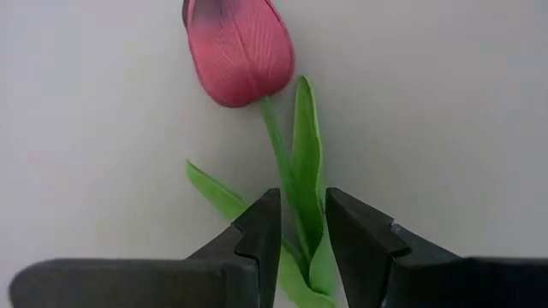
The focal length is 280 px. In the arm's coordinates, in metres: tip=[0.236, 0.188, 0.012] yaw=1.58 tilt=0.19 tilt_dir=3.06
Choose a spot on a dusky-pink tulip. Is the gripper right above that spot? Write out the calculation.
Dusky-pink tulip: at (241, 44)
Where the gripper would land: (300, 199)
Error right in the picture ≈ -0.022 m
Error up in the picture ≈ 0.059 m
Picture right, in the arm's axes = (cos(yaw), sin(yaw)) = (cos(1.58), sin(1.58)) = (-0.009, 1.000)
Picture up, in the arm's axes = (-sin(yaw), cos(yaw)) = (-1.000, -0.009)
Move = error right * picture right + error up * picture up = -0.022 * (-0.009, 1.000) + 0.059 * (-1.000, -0.009) = (-0.059, -0.023) m
New position = tip + move = (0.236, 0.188) + (-0.059, -0.023) = (0.177, 0.165) m
Distance to move = sqrt((-0.059)^2 + (-0.023)^2) = 0.063 m
Lined up (within 0.02 m)? 0.063 >= 0.02, so no
